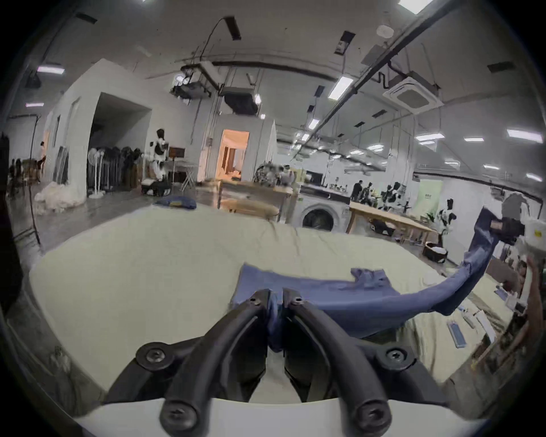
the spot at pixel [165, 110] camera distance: 365 cm
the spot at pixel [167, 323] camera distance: 26 cm
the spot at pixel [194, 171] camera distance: 543 cm
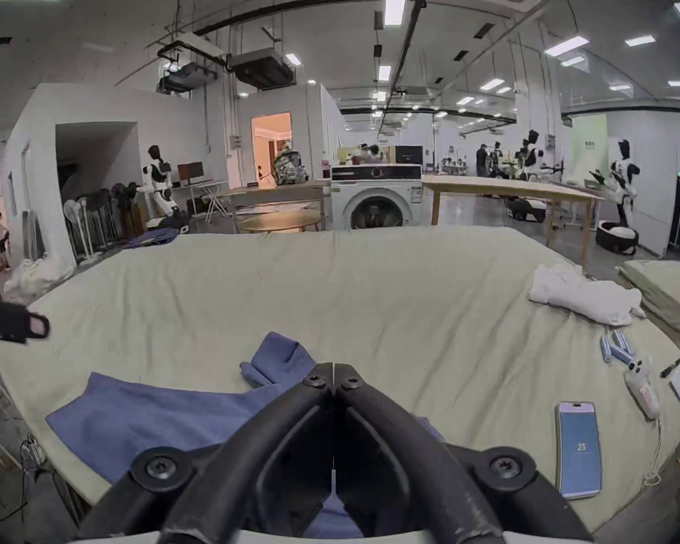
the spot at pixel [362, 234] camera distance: 102 cm
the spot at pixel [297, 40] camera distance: 552 cm
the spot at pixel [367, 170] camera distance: 148 cm
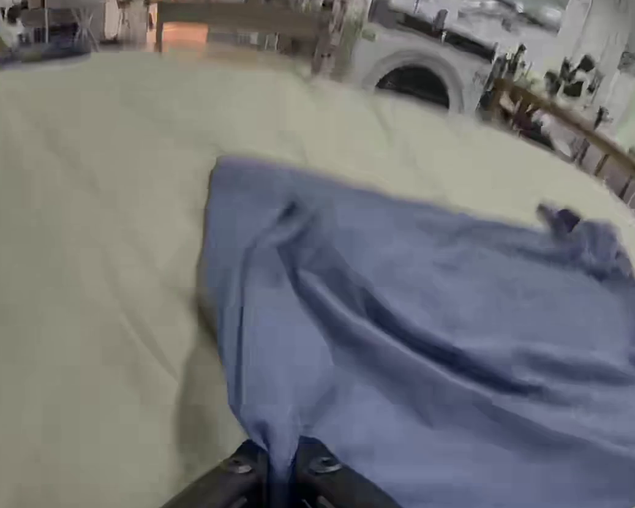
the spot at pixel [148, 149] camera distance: 33 cm
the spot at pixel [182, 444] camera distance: 14 cm
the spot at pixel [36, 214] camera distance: 22 cm
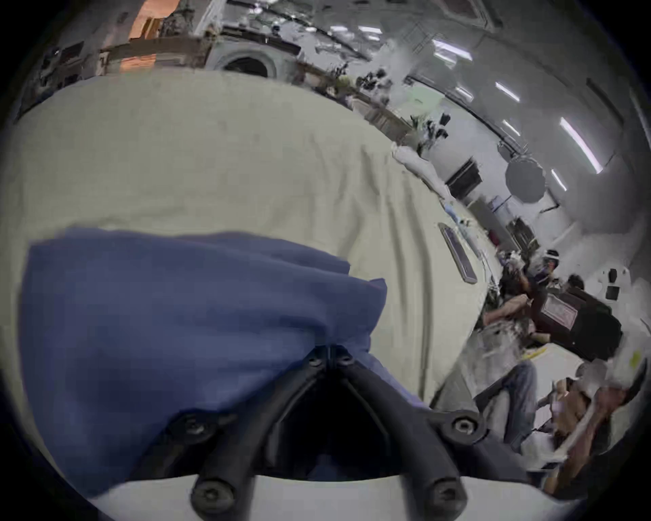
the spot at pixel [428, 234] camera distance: 33 cm
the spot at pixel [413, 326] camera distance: 19 cm
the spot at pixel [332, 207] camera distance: 22 cm
